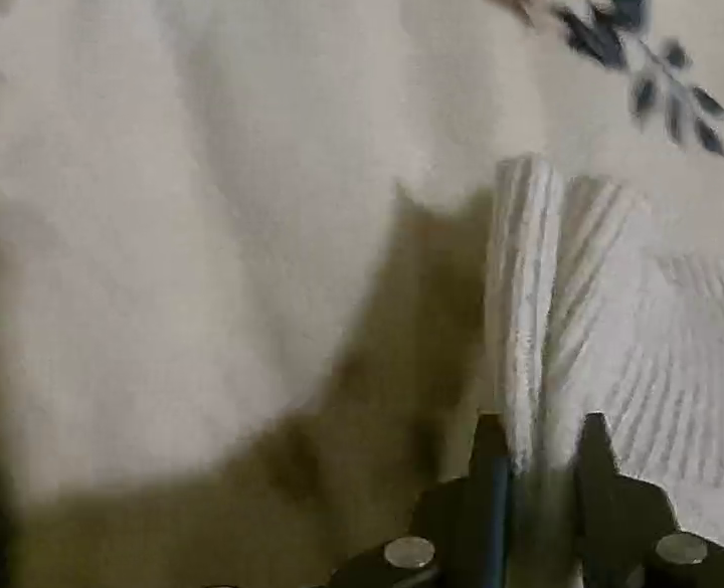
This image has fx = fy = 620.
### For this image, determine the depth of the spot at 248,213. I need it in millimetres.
That's 159mm.

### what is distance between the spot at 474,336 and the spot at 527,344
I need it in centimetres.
It comes to 4.8cm.

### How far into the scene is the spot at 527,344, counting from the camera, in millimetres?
That's 123mm.

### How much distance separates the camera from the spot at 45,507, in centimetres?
The camera is 13.0cm from the spot at 45,507.

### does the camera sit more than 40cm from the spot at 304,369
No

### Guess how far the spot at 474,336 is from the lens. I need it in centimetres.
17.0cm from the camera.

